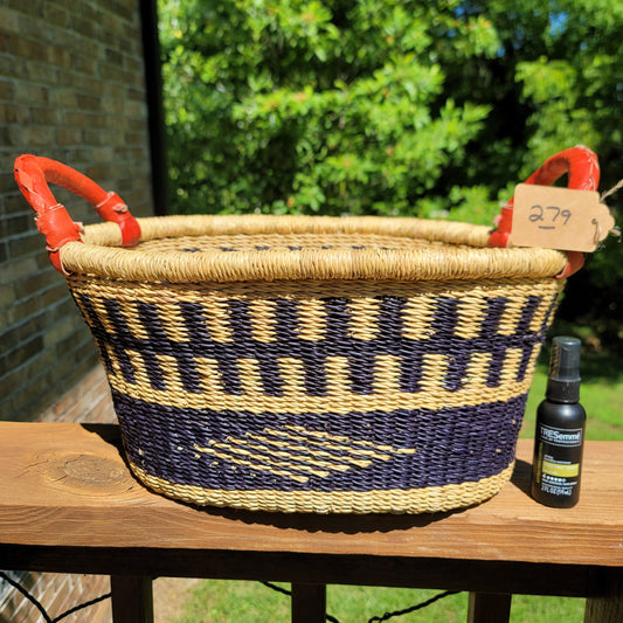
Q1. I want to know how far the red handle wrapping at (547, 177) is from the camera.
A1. Approximately 31.2 inches.

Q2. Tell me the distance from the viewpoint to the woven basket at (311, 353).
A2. Approximately 26.6 inches.

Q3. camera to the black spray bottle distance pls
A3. Approximately 28.4 inches.

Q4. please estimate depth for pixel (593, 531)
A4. Approximately 28.1 inches.

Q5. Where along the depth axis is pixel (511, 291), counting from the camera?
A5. Approximately 26.7 inches.

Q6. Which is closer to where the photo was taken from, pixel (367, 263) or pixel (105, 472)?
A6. Pixel (367, 263).

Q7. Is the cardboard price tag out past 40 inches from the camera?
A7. No.

